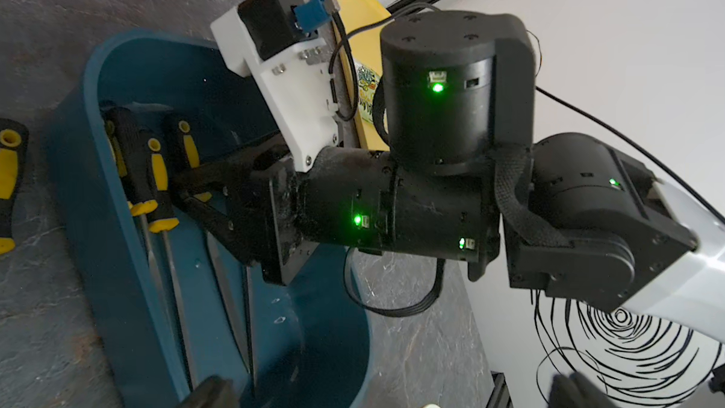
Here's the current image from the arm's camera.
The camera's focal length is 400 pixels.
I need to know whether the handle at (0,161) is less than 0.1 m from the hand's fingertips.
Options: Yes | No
No

